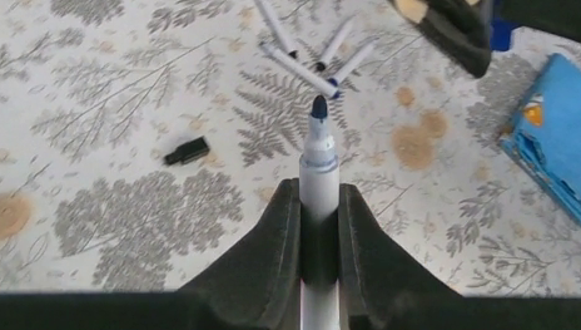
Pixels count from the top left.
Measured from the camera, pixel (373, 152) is 486 millimeters away.
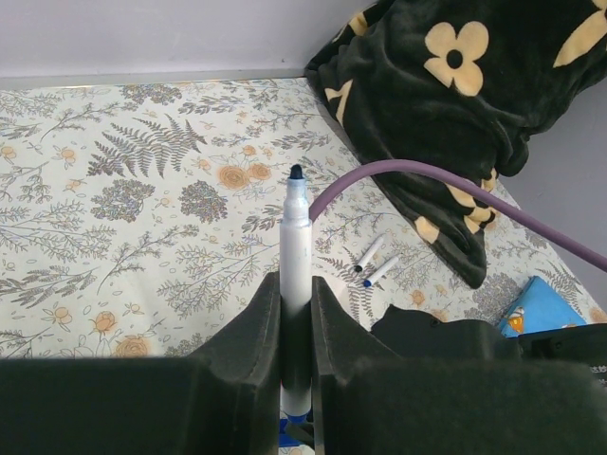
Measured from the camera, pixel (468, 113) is 567 millimeters away.
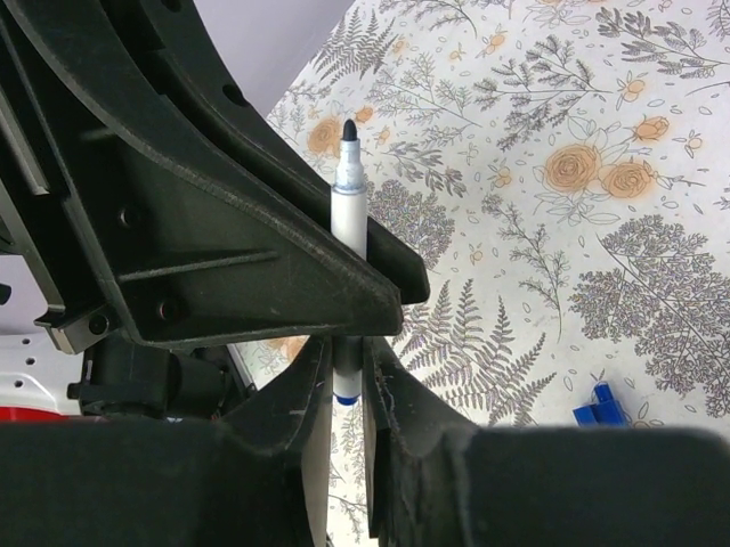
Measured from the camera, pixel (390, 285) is 123 millimeters away.
